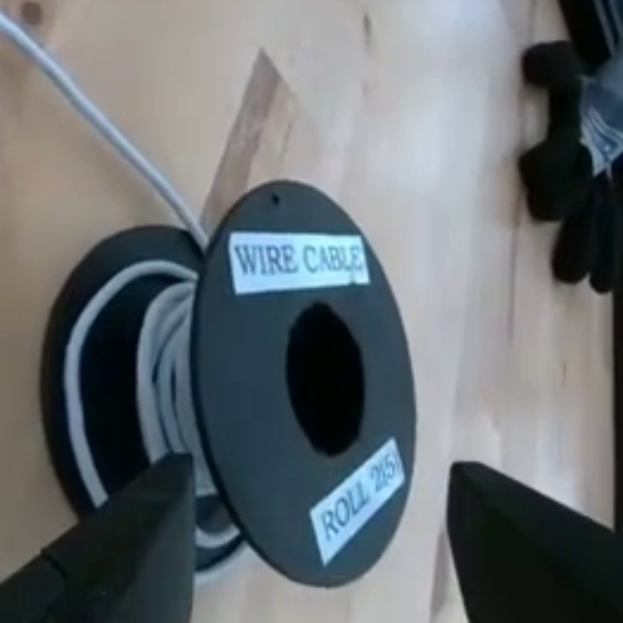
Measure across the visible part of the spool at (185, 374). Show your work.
Actual size: about 6.8 cm
Endpoints: (44, 364), (412, 392)
Size in the image = sqrt((412 - 44)^2 + (392 - 364)^2) = 369 px
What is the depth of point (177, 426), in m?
0.133
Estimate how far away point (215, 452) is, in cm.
10.1
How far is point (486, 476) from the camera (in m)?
0.098
